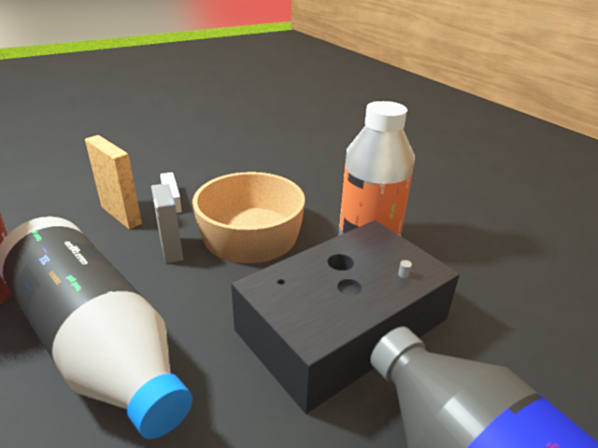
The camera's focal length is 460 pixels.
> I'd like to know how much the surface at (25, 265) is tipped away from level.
37°
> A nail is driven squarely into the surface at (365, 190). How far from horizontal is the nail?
0°
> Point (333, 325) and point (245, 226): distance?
18 centimeters
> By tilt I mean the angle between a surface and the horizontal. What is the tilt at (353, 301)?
0°
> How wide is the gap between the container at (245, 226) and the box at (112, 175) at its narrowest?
6 centimeters
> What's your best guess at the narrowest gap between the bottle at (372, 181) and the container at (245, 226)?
3 centimeters
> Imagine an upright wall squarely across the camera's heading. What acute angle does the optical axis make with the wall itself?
56°
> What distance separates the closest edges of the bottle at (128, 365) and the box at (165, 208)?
5 centimeters
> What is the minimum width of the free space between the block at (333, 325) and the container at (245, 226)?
4 centimeters
